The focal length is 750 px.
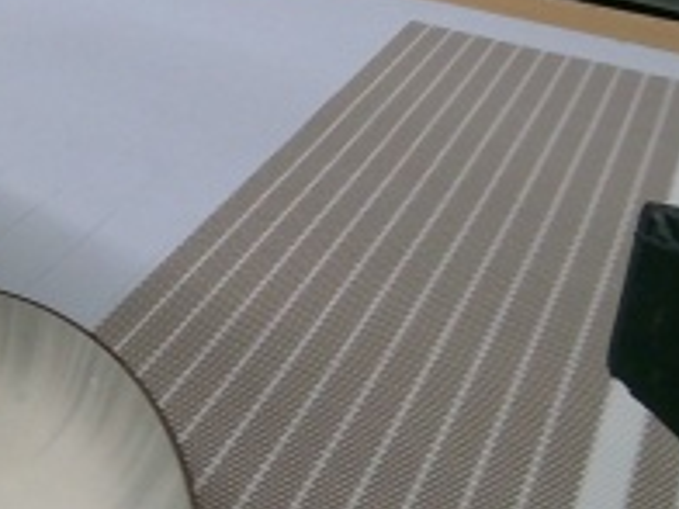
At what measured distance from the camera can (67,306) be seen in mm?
254

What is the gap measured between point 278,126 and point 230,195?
0.058m

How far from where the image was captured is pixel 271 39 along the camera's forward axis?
16.57 inches

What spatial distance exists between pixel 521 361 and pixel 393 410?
4.7 cm

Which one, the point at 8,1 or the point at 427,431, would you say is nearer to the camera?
the point at 427,431

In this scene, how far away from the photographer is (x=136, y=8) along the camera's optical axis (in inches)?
17.42

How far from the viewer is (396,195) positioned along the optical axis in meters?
0.319

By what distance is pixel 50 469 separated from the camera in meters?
0.188

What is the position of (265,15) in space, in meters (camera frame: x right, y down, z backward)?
(-0.045, -0.143, -0.444)

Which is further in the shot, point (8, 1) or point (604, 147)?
point (8, 1)

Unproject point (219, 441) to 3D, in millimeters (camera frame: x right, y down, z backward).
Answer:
(-35, 55, -221)

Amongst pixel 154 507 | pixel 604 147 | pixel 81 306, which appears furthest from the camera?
pixel 604 147

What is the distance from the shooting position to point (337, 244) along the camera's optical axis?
0.960 ft

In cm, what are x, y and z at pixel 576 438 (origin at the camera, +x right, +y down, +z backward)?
(6.6, 5.2, -23.7)

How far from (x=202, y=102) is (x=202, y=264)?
0.391 ft

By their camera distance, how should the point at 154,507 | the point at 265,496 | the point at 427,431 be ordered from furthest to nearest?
1. the point at 427,431
2. the point at 265,496
3. the point at 154,507

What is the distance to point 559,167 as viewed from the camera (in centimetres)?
34.3

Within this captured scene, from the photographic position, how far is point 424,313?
0.269m

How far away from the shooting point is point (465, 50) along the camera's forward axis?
1.390 ft

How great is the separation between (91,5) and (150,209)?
8.37 inches

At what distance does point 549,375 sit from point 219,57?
243 millimetres

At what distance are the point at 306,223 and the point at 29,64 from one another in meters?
0.197

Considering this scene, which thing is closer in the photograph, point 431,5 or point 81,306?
point 81,306
